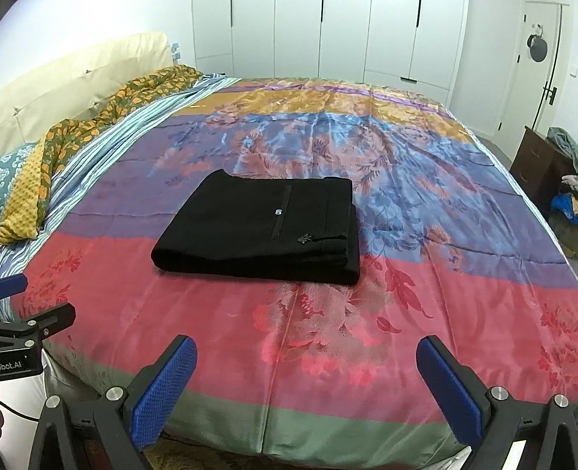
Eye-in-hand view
Find the distance between point 400,345 and point 483,81. Answer in centimetres. Number only.
=> 279.7
Let me know the depth of point 178,193. Answer in centimetres. Number only.
=> 52.4
Tell me which of point 145,413 and point 286,368 sits nearer to the lens.
=> point 145,413
Out of point 355,362 and point 388,95, which one is the farther away?
=> point 388,95
Has point 400,345 got more than 20 cm of space between it and the camera?
=> yes
Next, the distance between point 355,362 and point 145,413. Answer in centimetres. Number only.
=> 23.4
the depth at point 483,81 in centimetres? Number only.
=> 167.4
Q: distance between point 388,95 and point 178,193 in centimetres? Number only.
=> 116.5
